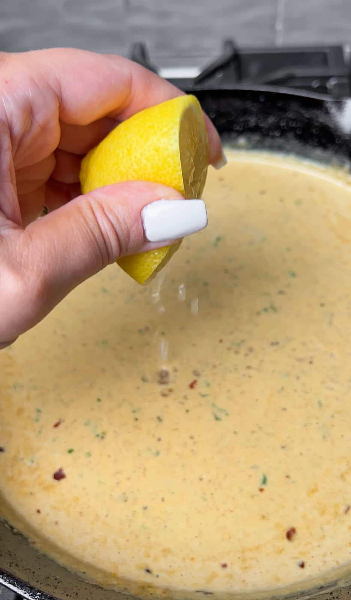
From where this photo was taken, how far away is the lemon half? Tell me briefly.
The lemon half sits about 26.2 cm away.
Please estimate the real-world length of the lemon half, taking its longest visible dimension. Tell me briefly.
It's about 5.3 cm long.
